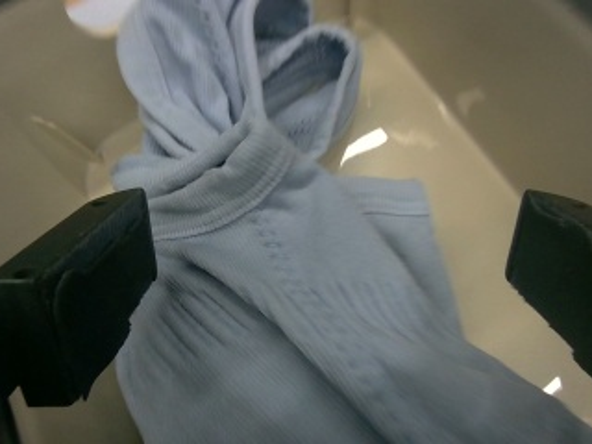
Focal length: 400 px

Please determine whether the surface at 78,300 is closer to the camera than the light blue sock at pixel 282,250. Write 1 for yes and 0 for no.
1

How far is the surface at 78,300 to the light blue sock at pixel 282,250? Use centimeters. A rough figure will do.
9

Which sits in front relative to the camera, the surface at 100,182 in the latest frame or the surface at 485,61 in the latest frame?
surface at 485,61 in the latest frame

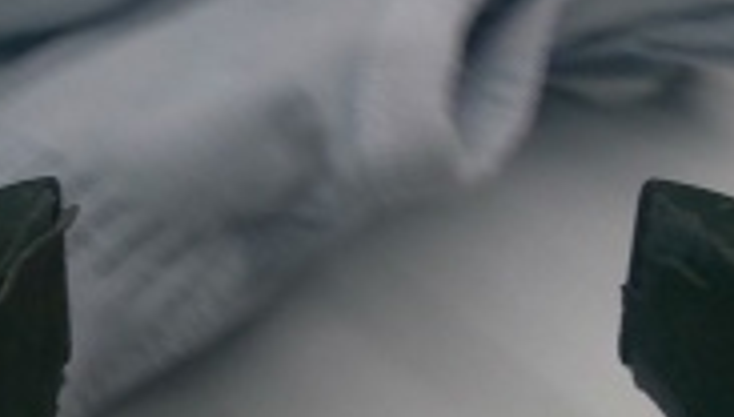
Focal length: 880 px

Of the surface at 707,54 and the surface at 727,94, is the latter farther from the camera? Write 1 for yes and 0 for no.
1

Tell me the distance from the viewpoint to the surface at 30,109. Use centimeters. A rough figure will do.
17

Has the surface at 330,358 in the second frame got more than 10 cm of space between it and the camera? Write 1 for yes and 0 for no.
1

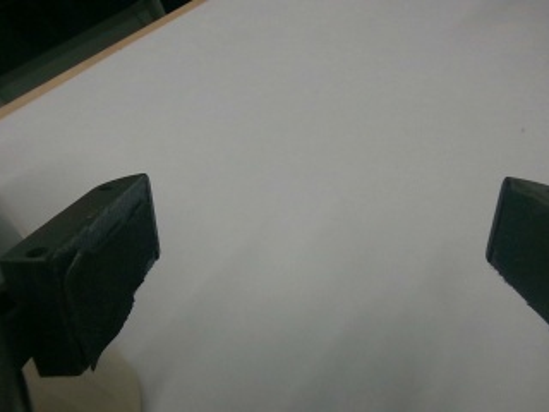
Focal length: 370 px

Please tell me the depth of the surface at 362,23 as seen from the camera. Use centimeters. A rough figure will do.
31

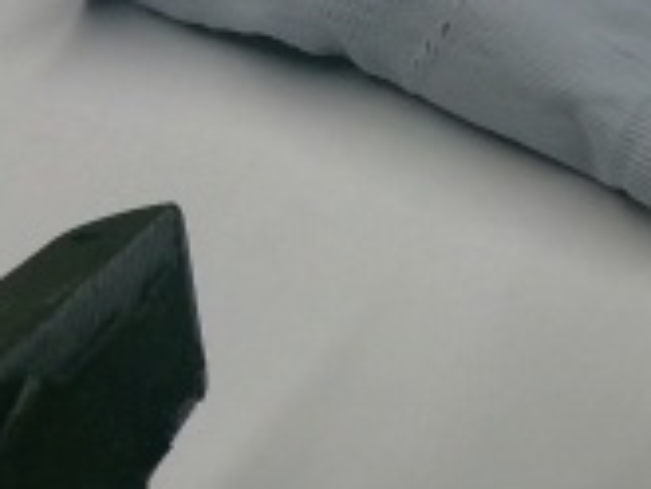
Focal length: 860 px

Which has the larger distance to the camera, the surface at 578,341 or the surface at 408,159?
surface at 408,159

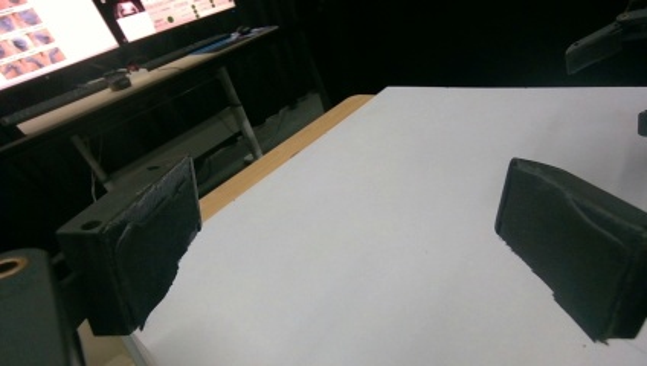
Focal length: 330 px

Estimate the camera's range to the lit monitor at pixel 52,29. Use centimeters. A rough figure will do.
126

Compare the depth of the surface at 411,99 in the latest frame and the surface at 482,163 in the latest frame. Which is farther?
surface at 411,99 in the latest frame

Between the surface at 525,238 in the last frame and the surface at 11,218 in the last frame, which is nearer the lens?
surface at 525,238 in the last frame

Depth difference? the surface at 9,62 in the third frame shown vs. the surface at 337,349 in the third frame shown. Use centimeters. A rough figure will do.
133

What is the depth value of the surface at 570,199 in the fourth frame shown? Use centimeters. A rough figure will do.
19

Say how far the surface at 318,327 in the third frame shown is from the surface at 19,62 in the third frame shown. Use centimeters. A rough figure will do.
178

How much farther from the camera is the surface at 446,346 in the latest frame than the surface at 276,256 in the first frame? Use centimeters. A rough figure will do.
8

